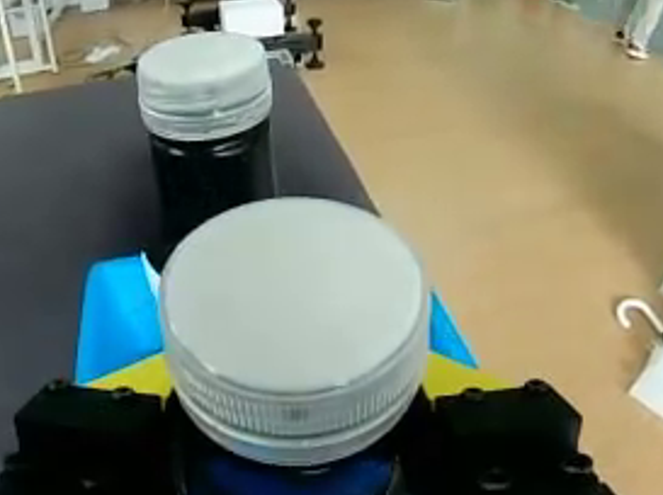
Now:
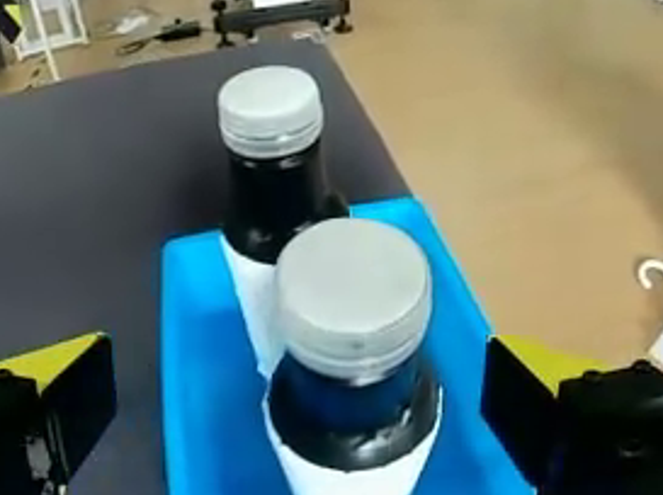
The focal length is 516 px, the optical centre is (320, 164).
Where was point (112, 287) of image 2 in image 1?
[42, 316]
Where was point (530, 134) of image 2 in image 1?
[504, 173]
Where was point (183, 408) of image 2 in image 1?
hidden
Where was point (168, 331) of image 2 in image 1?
[86, 369]
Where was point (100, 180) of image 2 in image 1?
[41, 198]
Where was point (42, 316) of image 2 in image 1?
out of view
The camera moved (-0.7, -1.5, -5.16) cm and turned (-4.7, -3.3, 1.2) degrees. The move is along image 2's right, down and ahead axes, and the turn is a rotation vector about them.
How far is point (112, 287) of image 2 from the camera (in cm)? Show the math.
Same point in image 1: (42, 316)
Lens distortion: too large to triangulate
Depth ≈ 37.8 cm
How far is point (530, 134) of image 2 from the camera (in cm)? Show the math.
Same point in image 1: (504, 173)
Lens distortion: too large to triangulate
Depth ≈ 178.8 cm
